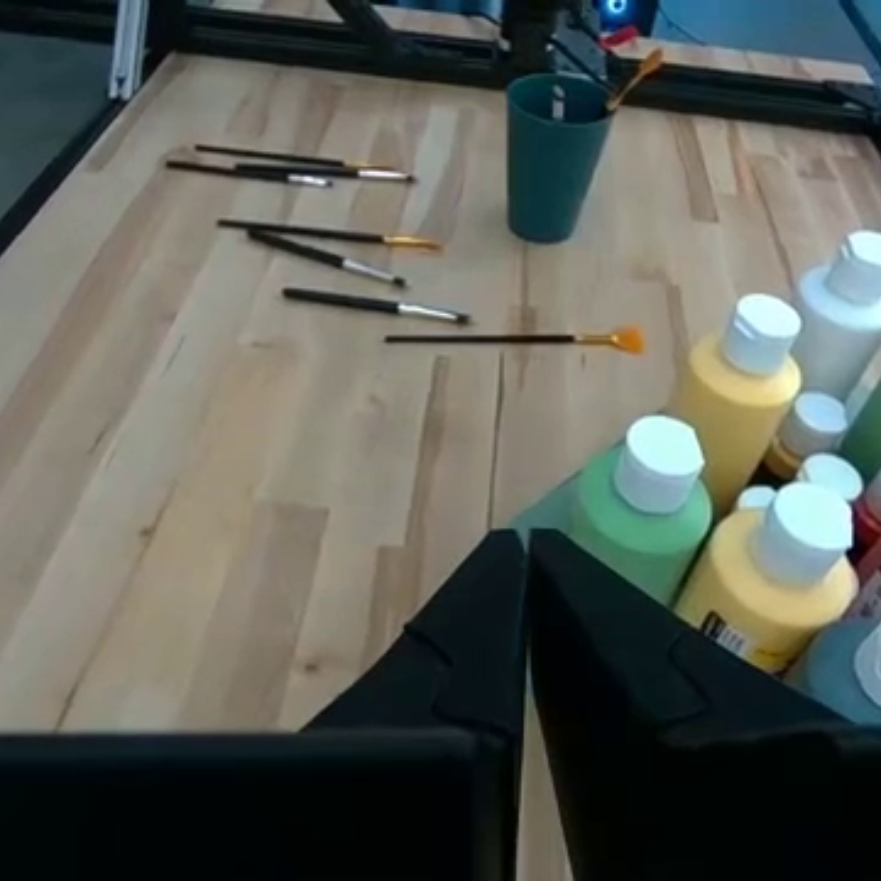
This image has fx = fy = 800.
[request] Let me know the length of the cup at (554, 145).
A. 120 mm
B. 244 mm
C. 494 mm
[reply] A. 120 mm
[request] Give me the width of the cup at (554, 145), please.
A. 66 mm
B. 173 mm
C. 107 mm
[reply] A. 66 mm
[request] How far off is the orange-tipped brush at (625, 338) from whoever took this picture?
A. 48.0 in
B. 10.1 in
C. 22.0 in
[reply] C. 22.0 in
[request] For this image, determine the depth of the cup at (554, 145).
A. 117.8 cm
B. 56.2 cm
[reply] B. 56.2 cm
